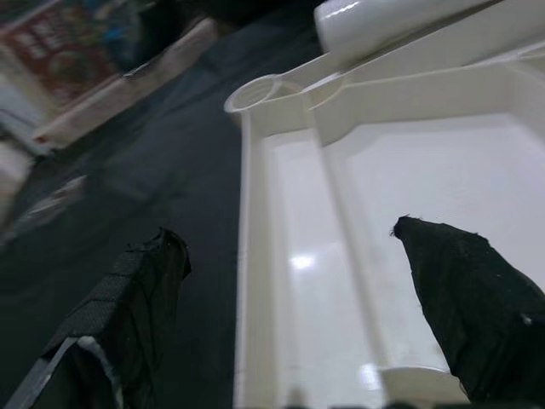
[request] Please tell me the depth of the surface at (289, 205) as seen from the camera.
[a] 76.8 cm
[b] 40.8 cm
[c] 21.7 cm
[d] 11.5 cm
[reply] c
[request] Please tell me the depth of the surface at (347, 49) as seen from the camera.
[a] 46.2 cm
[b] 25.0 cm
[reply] b
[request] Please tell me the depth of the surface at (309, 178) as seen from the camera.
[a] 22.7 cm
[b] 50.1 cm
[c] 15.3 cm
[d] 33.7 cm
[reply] a
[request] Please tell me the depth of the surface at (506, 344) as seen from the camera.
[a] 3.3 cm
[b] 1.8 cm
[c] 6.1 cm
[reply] c
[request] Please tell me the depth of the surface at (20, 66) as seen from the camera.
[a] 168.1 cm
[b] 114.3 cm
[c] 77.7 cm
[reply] c
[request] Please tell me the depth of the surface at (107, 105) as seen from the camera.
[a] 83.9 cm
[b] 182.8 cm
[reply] a
